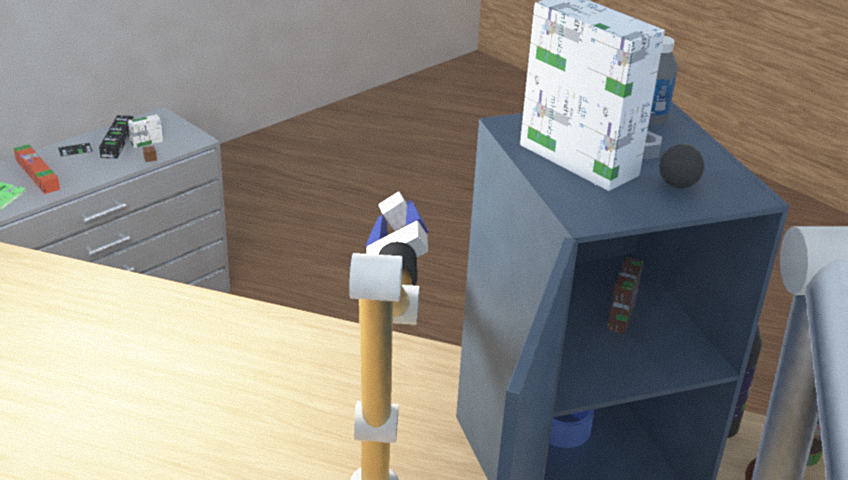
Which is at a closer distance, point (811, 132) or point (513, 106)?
point (811, 132)

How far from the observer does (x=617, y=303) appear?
155.4 centimetres

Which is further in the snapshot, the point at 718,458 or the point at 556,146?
the point at 718,458

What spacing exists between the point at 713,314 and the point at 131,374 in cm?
99.3

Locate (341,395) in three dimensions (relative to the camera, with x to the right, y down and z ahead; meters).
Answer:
(-0.142, 0.268, 1.865)

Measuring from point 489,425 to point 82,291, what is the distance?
884 millimetres

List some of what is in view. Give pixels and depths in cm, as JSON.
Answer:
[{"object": "block", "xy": [395, 211], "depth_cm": 182.3}, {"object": "ball", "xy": [681, 165], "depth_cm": 134.7}]

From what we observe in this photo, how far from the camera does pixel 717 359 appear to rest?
1538 mm

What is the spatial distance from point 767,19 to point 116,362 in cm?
280.7

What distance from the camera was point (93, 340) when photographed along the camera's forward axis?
1.961 m

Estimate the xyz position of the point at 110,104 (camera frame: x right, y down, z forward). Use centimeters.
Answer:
(-107.6, -46.5, 371.1)

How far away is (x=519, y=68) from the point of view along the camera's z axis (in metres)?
4.825

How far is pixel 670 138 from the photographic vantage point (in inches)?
58.95

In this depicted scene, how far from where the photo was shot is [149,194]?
294.4 cm

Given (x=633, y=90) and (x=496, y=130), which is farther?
(x=496, y=130)

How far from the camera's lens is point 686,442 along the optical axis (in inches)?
66.14

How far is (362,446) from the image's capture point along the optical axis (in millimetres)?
1606

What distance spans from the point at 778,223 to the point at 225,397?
967 mm
